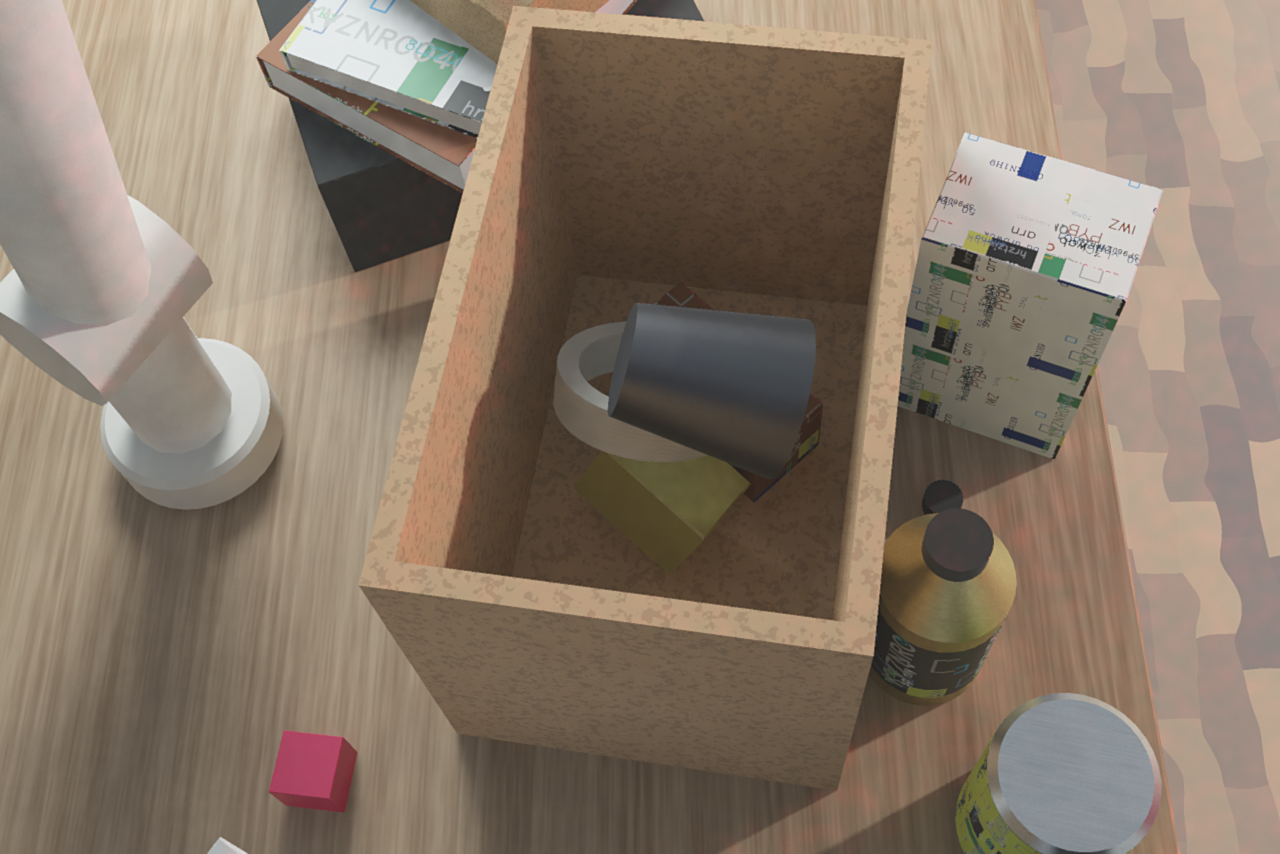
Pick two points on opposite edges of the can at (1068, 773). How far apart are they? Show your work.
Actual span ≈ 8.1 cm
Edges: (970, 773), (1159, 773)
Span in pixels = 1159 − 970 = 189 px
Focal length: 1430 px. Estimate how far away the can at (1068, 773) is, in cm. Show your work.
Depth = focal length × actual span / span in pixels = 1430 × 8.1 / 189 = 61.3 cm
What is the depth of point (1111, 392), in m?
1.518
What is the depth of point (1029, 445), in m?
0.803
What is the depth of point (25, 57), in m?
0.470
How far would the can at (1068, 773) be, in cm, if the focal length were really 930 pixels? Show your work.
Depth = focal length × actual span / span in pixels = 930 × 8.1 / 189 = 39.9 cm
